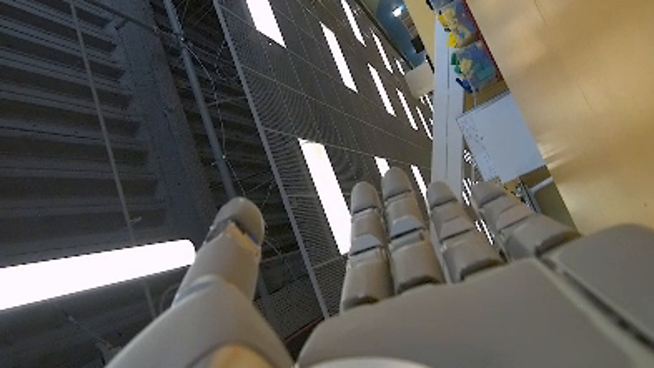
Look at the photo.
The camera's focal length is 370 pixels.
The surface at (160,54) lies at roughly 370 centimetres from the camera.
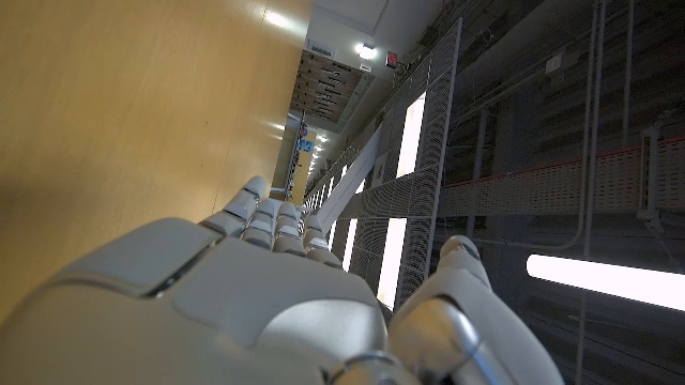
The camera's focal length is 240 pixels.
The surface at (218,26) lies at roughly 27 centimetres from the camera.
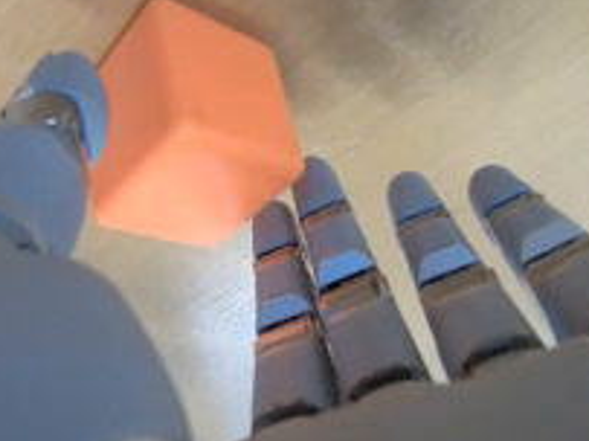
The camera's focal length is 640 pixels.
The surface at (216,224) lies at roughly 16 centimetres from the camera.
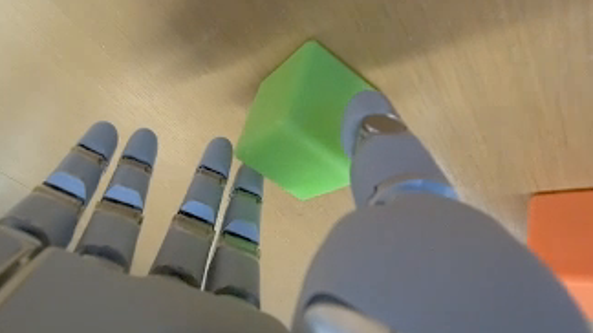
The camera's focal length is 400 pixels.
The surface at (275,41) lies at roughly 18 centimetres from the camera.
